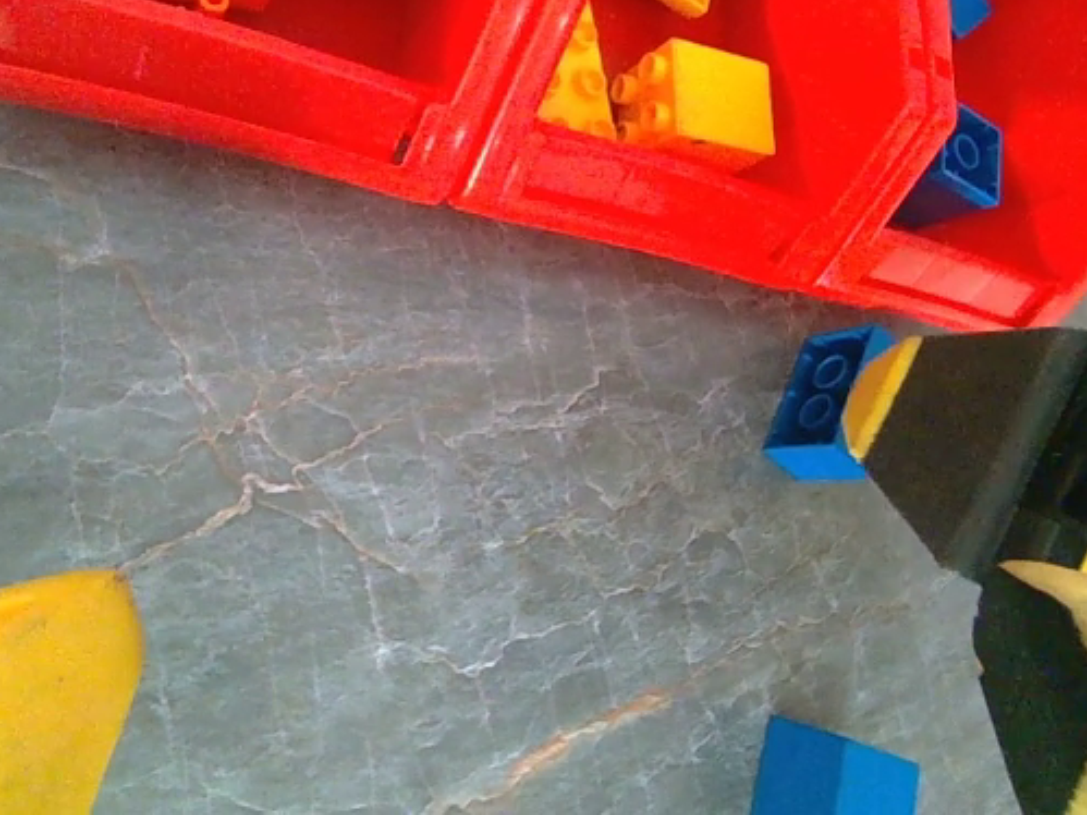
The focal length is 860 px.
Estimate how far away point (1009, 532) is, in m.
0.183
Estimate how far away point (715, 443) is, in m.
0.279
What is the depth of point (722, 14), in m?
0.307
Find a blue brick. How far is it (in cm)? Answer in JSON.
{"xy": [804, 443], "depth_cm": 28.0}
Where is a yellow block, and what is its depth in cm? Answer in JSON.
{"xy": [693, 101], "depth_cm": 25.7}
